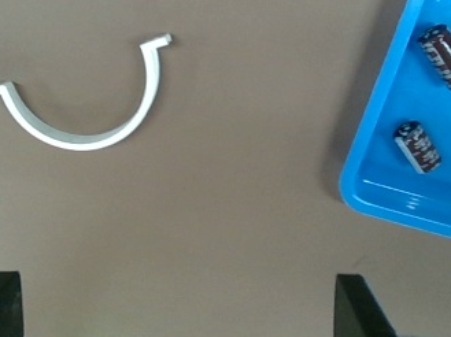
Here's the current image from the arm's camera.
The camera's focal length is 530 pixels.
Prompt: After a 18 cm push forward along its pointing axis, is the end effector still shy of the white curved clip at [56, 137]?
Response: Yes

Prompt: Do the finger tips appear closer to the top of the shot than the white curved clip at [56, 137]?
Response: No

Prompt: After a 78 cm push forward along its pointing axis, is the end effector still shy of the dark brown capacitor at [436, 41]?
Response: No

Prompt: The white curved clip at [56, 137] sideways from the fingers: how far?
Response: Left: 15.2 cm

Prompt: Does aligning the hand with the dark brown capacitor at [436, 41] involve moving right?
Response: Yes

